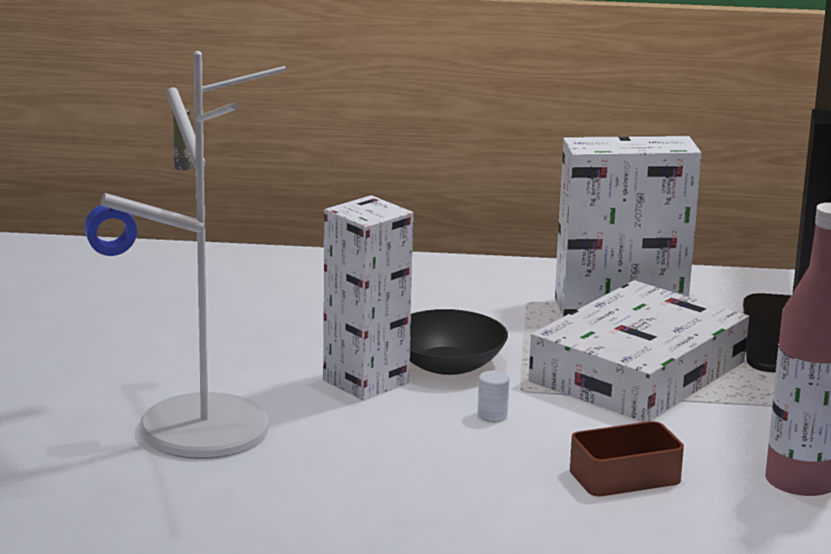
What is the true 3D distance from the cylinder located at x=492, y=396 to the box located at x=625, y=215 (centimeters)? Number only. 35
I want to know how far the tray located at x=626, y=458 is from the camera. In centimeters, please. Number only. 199
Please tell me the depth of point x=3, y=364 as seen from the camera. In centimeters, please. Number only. 225
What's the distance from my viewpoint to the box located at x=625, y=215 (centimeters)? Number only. 237
